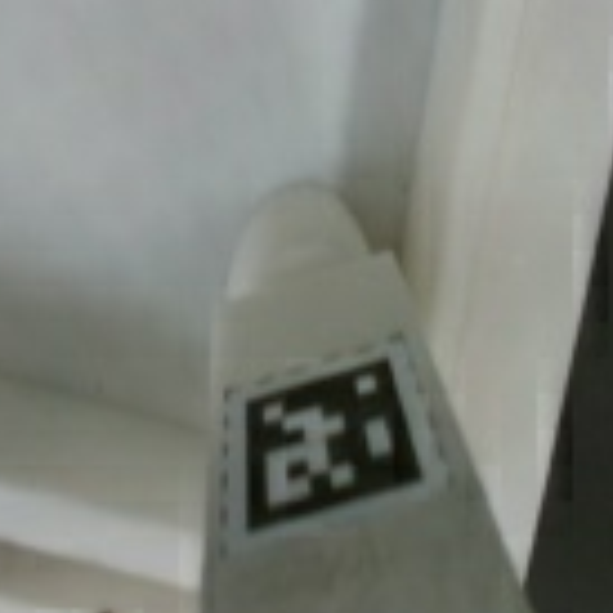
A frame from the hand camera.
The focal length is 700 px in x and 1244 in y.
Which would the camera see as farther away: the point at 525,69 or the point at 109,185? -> the point at 109,185
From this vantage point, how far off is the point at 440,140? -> 135 millimetres
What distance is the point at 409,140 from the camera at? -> 150 millimetres
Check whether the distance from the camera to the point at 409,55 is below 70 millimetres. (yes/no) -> no
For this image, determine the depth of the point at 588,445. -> 169 millimetres
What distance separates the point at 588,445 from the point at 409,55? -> 70 millimetres
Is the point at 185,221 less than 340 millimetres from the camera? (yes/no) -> yes
